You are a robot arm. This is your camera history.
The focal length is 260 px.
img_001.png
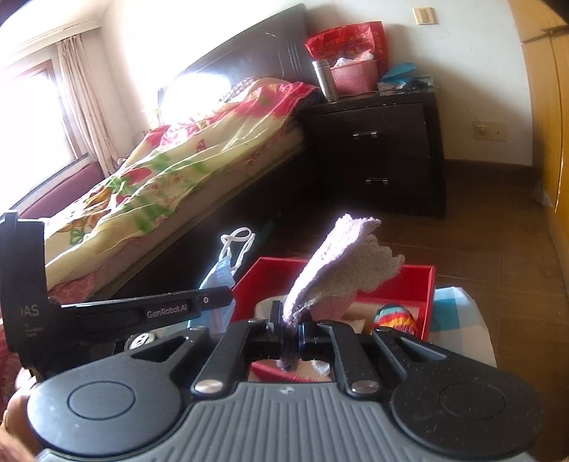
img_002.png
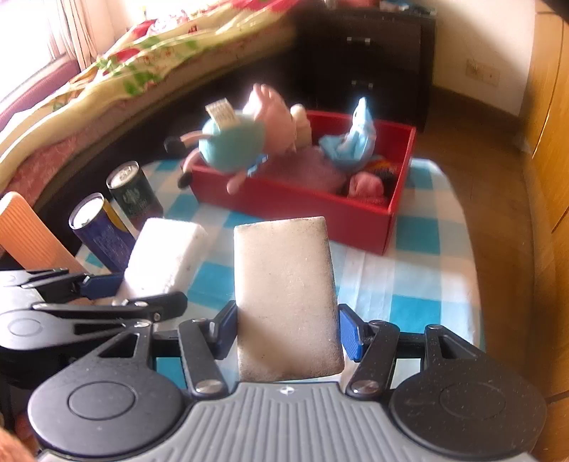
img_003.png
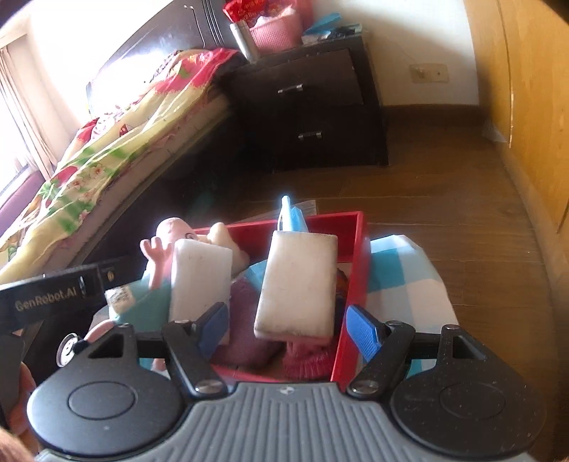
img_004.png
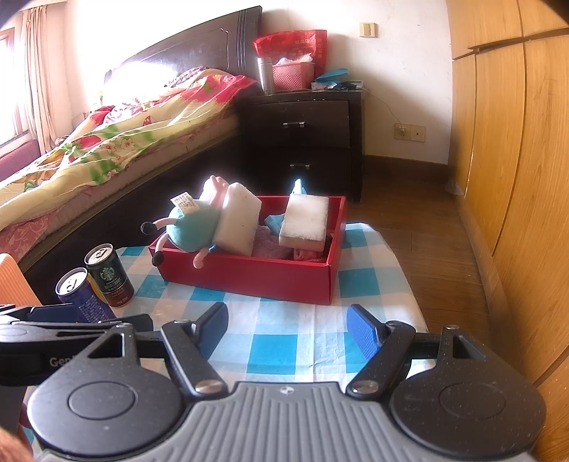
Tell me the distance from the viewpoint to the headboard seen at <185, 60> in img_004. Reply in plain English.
Close to 125.8 cm.
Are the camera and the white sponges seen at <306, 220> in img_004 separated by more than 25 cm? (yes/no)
Yes
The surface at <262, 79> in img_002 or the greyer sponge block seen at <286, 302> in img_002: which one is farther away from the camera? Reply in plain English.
The surface at <262, 79> in img_002 is more distant.
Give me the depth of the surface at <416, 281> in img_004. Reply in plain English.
Its depth is about 71.2 cm.
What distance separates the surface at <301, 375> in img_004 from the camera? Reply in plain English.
The surface at <301, 375> in img_004 sits about 26.4 cm away.
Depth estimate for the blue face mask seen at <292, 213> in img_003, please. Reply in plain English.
It's roughly 27.4 cm from the lens.
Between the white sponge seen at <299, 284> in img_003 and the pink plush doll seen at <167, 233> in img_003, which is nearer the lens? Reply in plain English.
The white sponge is closer.
